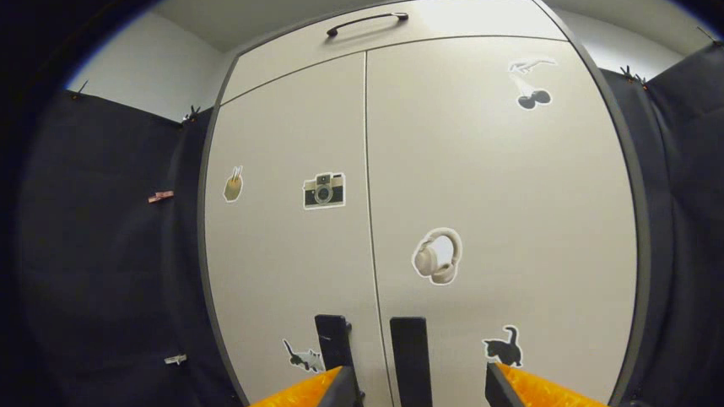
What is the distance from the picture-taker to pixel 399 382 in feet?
0.649

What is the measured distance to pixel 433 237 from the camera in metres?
0.239

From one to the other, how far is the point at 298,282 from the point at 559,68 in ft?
1.349

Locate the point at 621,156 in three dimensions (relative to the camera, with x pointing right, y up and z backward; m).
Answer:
(0.249, 0.071, -0.174)

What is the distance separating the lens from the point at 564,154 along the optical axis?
0.662 ft

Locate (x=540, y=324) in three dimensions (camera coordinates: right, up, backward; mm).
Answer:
(162, -123, -184)

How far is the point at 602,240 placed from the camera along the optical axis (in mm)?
174

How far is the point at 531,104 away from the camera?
0.222 m

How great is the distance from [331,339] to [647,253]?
33.0 cm

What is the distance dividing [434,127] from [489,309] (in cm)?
20.7

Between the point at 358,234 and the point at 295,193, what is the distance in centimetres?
9.5

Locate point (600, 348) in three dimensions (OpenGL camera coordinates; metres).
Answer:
(0.230, -0.154, -0.149)

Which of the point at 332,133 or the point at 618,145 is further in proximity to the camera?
the point at 332,133

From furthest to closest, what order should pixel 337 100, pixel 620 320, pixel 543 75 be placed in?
pixel 337 100, pixel 543 75, pixel 620 320

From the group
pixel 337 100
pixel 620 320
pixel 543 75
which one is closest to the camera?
pixel 620 320

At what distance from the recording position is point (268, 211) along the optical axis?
319 mm

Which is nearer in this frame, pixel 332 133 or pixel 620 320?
pixel 620 320

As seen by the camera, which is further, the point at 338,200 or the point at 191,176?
the point at 191,176

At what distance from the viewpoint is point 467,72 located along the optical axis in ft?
0.836

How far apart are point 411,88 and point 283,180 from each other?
0.188 metres

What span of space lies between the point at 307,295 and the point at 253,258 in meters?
0.095

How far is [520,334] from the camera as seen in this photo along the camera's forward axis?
0.190 m

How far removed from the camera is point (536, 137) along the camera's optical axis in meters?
0.215
